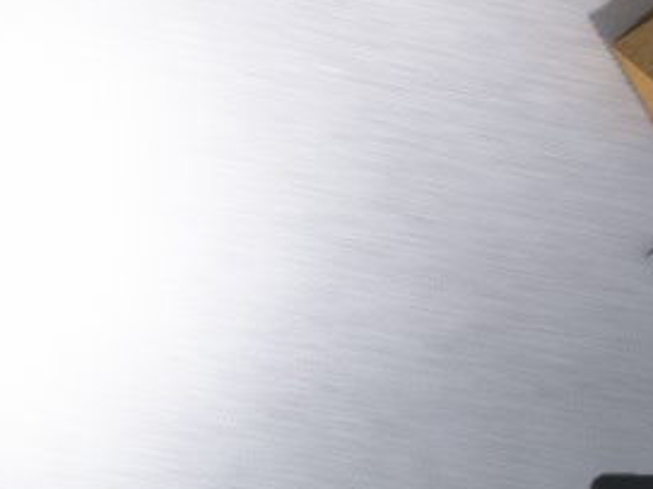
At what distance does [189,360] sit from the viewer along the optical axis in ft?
1.50

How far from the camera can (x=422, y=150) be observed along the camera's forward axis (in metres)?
0.43

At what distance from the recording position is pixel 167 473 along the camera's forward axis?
48.1 cm

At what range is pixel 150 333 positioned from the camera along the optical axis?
0.45 metres

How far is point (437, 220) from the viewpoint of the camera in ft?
1.45

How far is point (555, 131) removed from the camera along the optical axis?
430 mm

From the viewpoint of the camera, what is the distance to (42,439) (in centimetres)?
46.6
